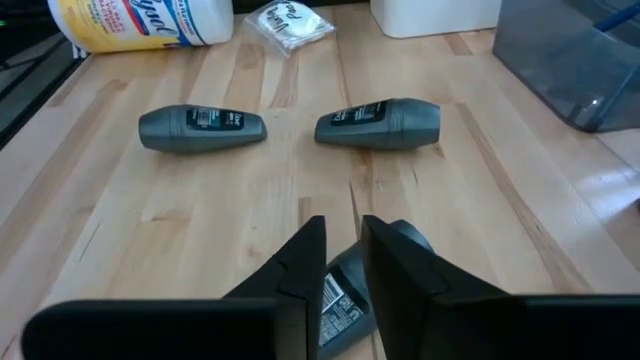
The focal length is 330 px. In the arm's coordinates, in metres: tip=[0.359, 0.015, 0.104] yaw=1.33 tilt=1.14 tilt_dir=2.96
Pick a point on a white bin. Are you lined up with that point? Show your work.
White bin: pixel (410, 18)
Where the gripper would land if lowered straight down: (358, 329)
Error right in the image ≈ 0.099 m
Error up in the image ≈ 0.378 m
Image right, in the arm's axes = (cos(yaw), sin(yaw)) = (cos(1.33), sin(1.33)) = (0.238, 0.971)
Image up, in the arm's axes = (-sin(yaw), cos(yaw)) = (-0.971, 0.238)
Move = error right × image right + error up × image up = 0.099 × (0.238, 0.971) + 0.378 × (-0.971, 0.238) = (-0.343, 0.186) m
Goal = tip + move = (0.359, 0.015) + (-0.343, 0.186) = (0.016, 0.201) m
Length of the move = √((-0.343)² + 0.186²) = 0.390 m
Lined up (within 0.02 m)? 0.390 ≥ 0.02, so no
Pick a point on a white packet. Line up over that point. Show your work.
White packet: pixel (287, 24)
Where the gripper would land if lowered straight down: (358, 329)
Error right in the image ≈ -0.062 m
Error up in the image ≈ 0.382 m
Image right, in the arm's axes = (cos(yaw), sin(yaw)) = (cos(1.33), sin(1.33)) = (0.238, 0.971)
Image up, in the arm's axes = (-sin(yaw), cos(yaw)) = (-0.971, 0.238)
Move = error right × image right + error up × image up = -0.062 × (0.238, 0.971) + 0.382 × (-0.971, 0.238) = (-0.386, 0.031) m
Goal = tip + move = (0.359, 0.015) + (-0.386, 0.031) = (-0.027, 0.046) m
Length of the move = √((-0.386)² + 0.031²) = 0.387 m
Lined up before the move (within 0.02 m)? 0.387 ≥ 0.02, so no
